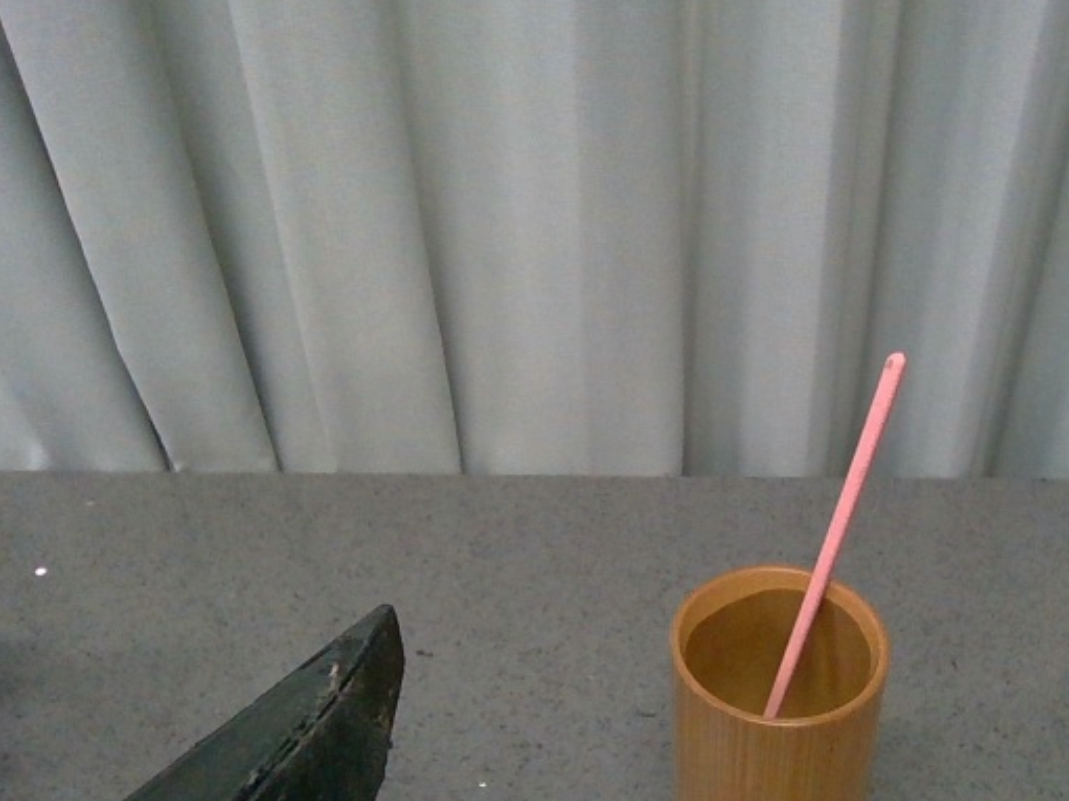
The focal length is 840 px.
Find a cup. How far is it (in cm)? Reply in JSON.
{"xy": [772, 791], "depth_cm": 29.4}
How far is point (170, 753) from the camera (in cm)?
42.1
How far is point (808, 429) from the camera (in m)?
0.629
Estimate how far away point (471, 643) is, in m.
0.487
